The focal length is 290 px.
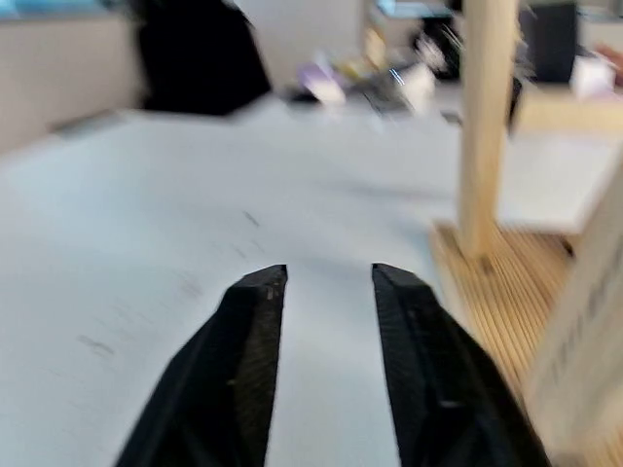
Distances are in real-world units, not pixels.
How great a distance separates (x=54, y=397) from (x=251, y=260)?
0.523 ft

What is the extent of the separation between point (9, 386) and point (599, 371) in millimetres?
308

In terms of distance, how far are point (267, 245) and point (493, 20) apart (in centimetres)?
23.7

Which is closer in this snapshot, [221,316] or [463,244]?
[221,316]

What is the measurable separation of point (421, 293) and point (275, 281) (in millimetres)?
39

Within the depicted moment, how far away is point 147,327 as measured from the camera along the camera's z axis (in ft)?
0.707

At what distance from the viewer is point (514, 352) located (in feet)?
0.573

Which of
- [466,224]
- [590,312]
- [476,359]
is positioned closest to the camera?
[476,359]

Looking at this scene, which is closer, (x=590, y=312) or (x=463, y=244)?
(x=590, y=312)

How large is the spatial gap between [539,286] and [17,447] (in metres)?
0.342

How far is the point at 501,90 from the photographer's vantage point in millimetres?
193

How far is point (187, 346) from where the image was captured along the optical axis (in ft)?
0.209

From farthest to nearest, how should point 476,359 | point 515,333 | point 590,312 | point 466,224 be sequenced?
point 466,224 → point 515,333 → point 590,312 → point 476,359

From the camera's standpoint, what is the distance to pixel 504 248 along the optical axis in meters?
0.261

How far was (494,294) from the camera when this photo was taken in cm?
22.0

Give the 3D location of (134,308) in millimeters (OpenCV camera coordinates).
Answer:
(-145, 43, 229)

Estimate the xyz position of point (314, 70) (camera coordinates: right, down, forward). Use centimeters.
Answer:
(-2.0, -49.2, 79.8)

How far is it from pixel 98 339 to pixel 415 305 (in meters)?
0.231

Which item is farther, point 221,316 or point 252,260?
point 252,260

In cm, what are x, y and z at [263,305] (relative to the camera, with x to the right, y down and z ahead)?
(-1.4, 1.3, 7.1)

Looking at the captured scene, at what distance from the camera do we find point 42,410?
0.551 ft

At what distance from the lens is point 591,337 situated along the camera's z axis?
4.47 inches

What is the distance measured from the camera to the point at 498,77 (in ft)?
0.619
